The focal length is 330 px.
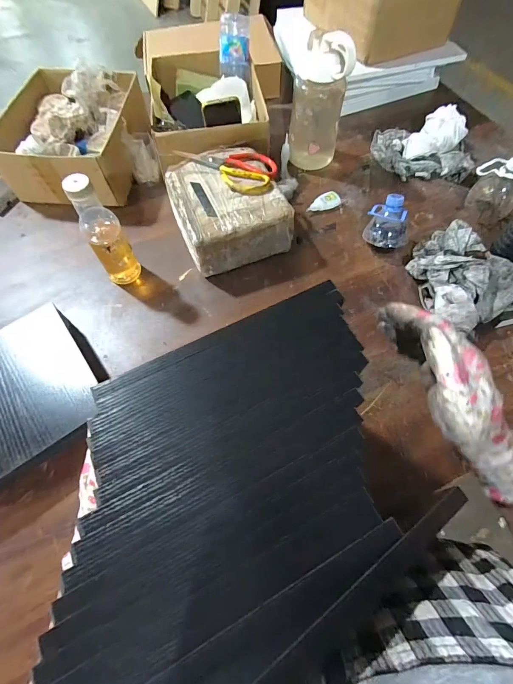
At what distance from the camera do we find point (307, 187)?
2.494 feet

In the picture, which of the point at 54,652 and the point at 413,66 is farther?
the point at 413,66

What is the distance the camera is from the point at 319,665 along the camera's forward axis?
188 millimetres

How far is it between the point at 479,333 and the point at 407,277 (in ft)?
0.546

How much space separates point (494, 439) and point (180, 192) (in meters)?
0.602

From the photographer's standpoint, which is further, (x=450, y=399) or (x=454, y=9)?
(x=454, y=9)

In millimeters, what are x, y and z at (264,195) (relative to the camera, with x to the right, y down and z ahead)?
(15, -275, 612)

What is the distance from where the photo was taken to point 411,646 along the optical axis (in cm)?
18.3

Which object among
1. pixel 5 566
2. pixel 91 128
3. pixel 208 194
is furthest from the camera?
pixel 91 128

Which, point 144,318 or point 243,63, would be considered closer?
point 144,318

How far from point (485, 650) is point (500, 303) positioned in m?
0.554

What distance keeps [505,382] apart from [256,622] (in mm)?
568

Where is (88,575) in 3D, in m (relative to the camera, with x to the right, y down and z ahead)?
(-0.106, 0.148, 0.207)

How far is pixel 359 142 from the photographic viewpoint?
84.3 cm

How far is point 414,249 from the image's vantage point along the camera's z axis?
67.9cm

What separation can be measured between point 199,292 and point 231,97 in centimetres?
37.7

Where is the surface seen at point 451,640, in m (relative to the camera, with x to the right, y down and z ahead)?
(0.108, 0.165, 0.181)

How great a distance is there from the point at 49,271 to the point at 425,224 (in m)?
0.802

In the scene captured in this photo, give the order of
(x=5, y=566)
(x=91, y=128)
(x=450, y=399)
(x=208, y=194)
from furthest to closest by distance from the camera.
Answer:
(x=91, y=128)
(x=208, y=194)
(x=5, y=566)
(x=450, y=399)

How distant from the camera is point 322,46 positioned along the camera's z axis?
2.021ft

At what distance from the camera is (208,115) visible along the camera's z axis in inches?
25.87

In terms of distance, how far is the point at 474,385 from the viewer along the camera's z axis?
256 millimetres

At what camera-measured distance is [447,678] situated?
164 mm
